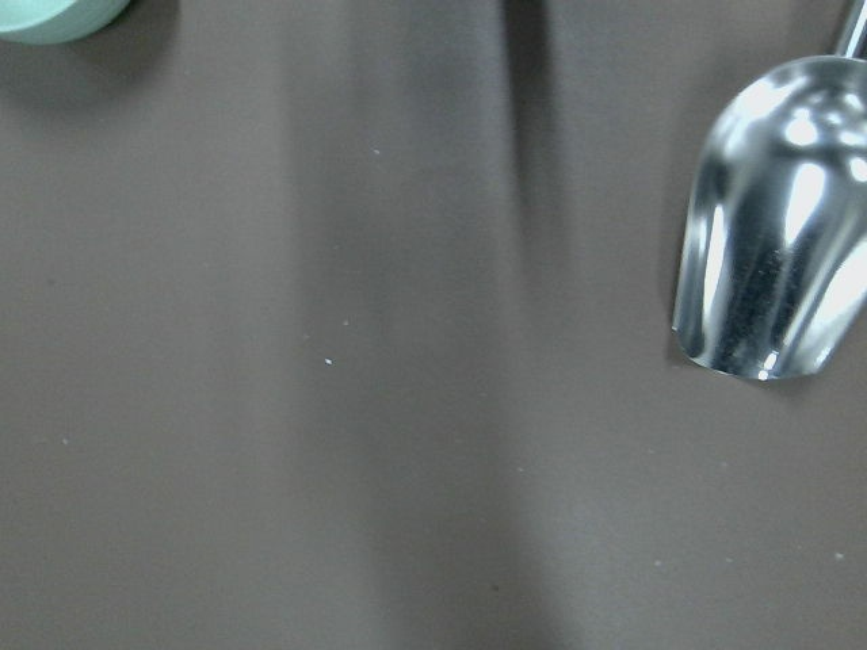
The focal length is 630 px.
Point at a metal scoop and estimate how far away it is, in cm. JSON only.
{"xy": [772, 287], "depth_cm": 29.2}
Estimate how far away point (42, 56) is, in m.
0.373
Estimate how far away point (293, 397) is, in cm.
34.6
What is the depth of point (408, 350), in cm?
33.7
